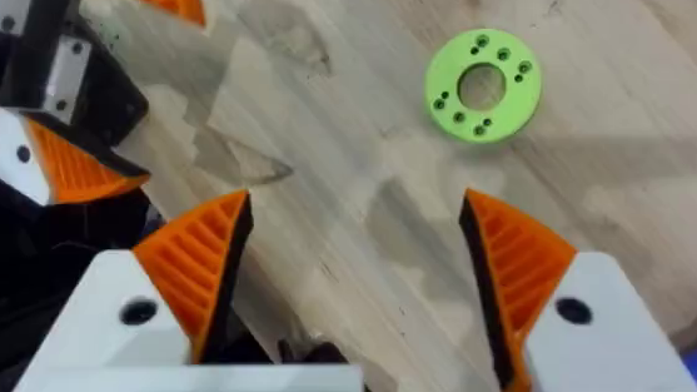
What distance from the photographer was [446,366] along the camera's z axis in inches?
16.15

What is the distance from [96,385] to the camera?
3.86 inches

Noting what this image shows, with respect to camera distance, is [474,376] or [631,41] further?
[474,376]

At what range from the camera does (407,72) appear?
389mm

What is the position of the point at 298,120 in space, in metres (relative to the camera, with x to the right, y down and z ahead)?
(-0.047, -0.070, 0.423)

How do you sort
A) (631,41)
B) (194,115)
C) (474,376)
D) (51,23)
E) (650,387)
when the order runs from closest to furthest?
(650,387) → (51,23) → (631,41) → (474,376) → (194,115)

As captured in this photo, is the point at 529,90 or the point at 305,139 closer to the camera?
the point at 529,90

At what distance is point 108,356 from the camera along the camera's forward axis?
0.106 metres

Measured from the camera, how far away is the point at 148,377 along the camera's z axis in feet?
0.324

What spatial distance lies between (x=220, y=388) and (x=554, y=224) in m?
0.336

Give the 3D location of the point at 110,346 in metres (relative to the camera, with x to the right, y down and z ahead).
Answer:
(-0.056, 0.036, 0.108)

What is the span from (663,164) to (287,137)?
0.307 metres

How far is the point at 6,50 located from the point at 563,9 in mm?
371

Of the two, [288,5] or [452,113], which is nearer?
[452,113]

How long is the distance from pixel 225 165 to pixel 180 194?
62 millimetres

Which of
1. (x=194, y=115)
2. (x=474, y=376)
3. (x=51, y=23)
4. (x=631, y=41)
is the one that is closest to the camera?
(x=51, y=23)

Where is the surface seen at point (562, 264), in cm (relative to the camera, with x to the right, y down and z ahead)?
(6.6, 2.1, 14.2)

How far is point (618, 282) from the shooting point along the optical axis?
12.9 centimetres

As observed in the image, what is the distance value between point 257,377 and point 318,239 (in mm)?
334

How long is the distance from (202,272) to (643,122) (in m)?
0.343

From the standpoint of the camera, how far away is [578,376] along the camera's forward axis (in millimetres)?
104

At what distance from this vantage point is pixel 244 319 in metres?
0.465

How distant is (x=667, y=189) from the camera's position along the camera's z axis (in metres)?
0.344
